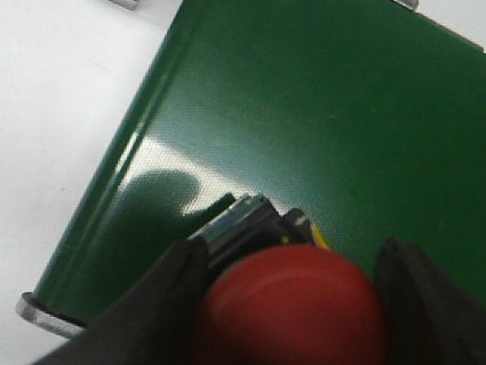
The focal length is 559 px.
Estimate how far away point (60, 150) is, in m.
0.25
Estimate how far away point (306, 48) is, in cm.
20.6
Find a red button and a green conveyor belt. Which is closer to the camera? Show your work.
Red button: pixel (289, 345), depth ~ 10.5 cm
Green conveyor belt: pixel (440, 178), depth ~ 21.4 cm
Depths: 10.5 < 21.4
Closer: red button
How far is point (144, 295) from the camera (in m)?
0.10
